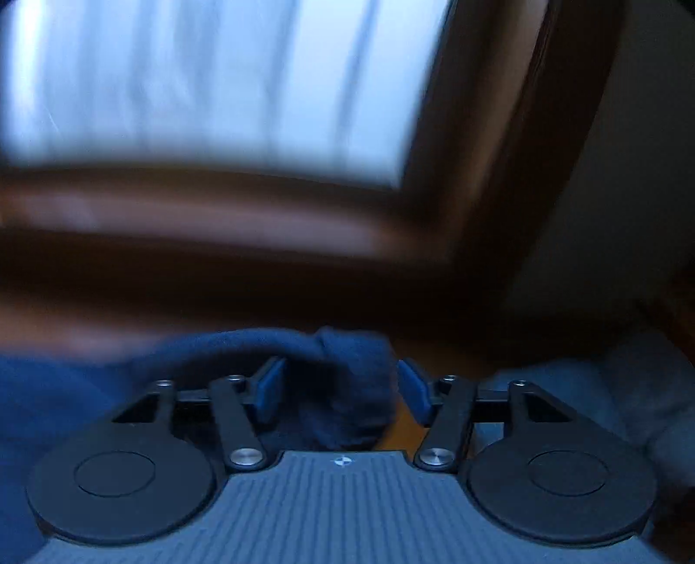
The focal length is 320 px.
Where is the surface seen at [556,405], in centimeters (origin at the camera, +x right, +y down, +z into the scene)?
(5.6, 3.0, 7.4)

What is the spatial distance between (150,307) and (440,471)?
0.35 m

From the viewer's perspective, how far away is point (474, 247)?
33.0 centimetres

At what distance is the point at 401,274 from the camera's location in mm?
336

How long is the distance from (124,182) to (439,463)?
1.479 ft

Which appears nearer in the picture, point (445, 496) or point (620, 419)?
point (445, 496)

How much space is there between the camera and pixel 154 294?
11.97 inches

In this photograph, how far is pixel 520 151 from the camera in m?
0.26

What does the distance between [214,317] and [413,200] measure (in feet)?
0.90

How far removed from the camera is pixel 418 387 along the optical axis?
0.346 feet

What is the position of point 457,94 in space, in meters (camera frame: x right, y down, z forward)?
(0.115, -0.229, 0.296)

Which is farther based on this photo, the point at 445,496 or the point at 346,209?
the point at 346,209

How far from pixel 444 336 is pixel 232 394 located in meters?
0.34

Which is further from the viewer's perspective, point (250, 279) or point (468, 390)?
point (250, 279)

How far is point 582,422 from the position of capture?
0.06 metres

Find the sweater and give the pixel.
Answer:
(347,380)

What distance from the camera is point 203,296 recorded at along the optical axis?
0.32m

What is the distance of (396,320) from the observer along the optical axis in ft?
1.22
